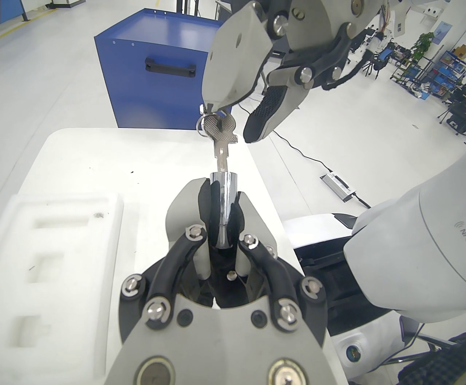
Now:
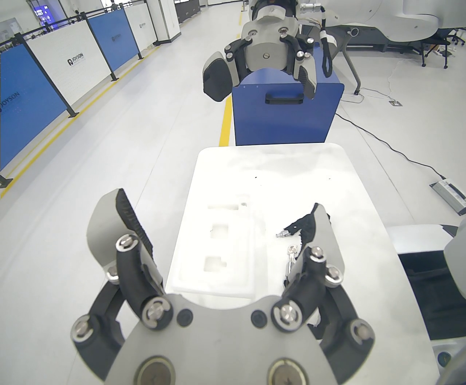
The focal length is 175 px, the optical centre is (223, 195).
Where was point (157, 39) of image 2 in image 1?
[52, 2]
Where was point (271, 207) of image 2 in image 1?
[148, 214]
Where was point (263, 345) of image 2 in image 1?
on the gripper
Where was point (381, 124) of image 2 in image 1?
[283, 124]
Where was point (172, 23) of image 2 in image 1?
out of view
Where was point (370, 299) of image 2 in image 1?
hidden
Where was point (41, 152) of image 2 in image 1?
out of view
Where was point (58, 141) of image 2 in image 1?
out of view
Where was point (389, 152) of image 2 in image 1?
[289, 149]
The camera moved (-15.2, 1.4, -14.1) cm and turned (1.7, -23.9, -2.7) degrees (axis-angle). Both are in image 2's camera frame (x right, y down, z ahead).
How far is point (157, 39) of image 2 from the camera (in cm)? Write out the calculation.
Match in image 1: (52, 2)
Lens distortion: too large to triangulate
Estimated depth ≈ 511.0 cm
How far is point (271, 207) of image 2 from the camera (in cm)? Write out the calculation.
Match in image 1: (148, 214)
Lens distortion: small
Corrected for the turn = (148, 214) rotated by (-1.7, 23.9, 2.7) degrees = (224, 216)
Parallax in x = 224 - 271 = -47 px
Pixels from centre = 224 - 223 = 1 px
Depth = (focal length · move right - pixels from centre · move ahead) / parallax = (175 · (-15.2) - 1 · (-14.1)) / (-47) = (-2660 - (-14.1)) / (-47) = -2645.9 / (-47) = 56.3 cm
